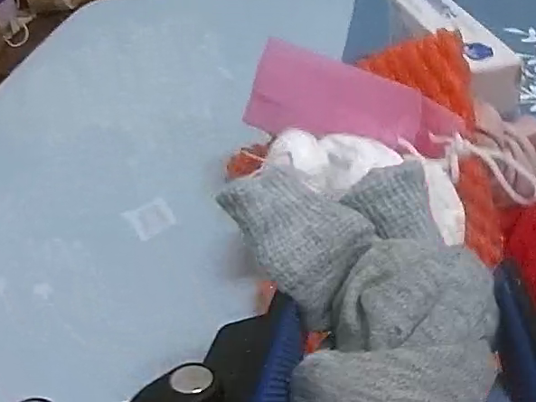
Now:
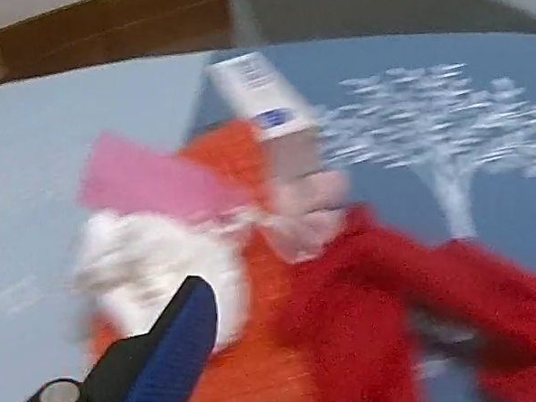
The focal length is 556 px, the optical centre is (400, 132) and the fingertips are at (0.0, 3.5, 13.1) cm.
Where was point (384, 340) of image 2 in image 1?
out of view
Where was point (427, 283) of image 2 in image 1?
out of view
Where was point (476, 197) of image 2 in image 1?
out of view
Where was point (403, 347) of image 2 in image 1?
out of view
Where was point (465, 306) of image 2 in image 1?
out of view
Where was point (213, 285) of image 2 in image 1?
[438, 219]
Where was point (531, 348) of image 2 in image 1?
out of view
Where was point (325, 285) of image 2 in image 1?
out of view
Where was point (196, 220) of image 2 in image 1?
[404, 146]
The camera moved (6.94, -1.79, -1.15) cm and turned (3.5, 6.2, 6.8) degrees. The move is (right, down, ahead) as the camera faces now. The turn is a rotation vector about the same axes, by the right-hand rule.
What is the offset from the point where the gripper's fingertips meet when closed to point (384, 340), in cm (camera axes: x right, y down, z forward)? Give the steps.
In image 1: out of view, so can't triangulate
Depth ≈ 20.0 cm
Right of the camera ≈ -0.6 cm
Down from the camera ≈ 7.9 cm
From the fingertips = (right, down, depth) - fingertips = (-0.6, 7.9, 20.0) - (0.0, 3.5, 13.1) = (-0.6, 4.4, 6.9) cm
Between the fingers? no
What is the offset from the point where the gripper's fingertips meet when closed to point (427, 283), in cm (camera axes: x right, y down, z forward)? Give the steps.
In image 1: out of view, so can't triangulate
Depth ≈ 21.1 cm
Right of the camera ≈ 1.0 cm
Down from the camera ≈ 5.9 cm
From the fingertips = (right, down, depth) - fingertips = (1.0, 5.9, 21.1) - (0.0, 3.5, 13.1) = (1.0, 2.4, 8.0) cm
Between the fingers? no
